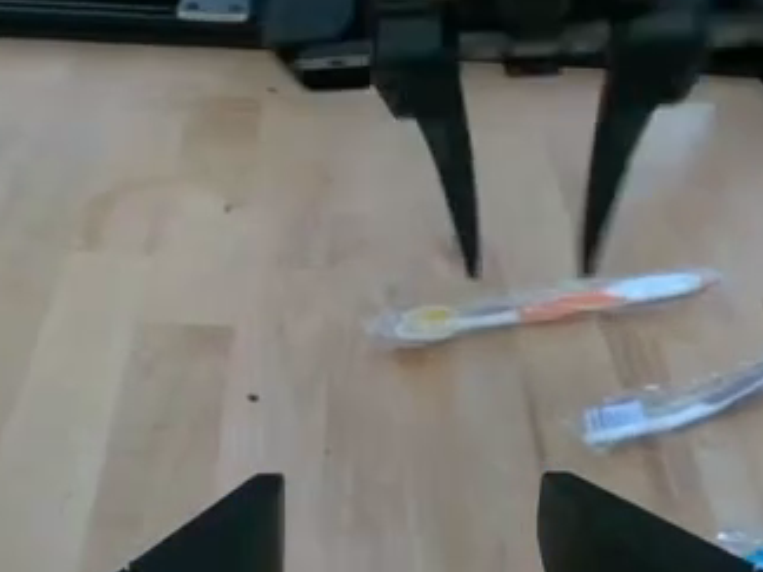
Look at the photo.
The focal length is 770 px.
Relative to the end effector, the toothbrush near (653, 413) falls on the right.
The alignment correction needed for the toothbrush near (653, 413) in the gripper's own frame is 0.13 m right and 0.08 m down.
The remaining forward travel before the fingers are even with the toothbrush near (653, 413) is 0.22 m.
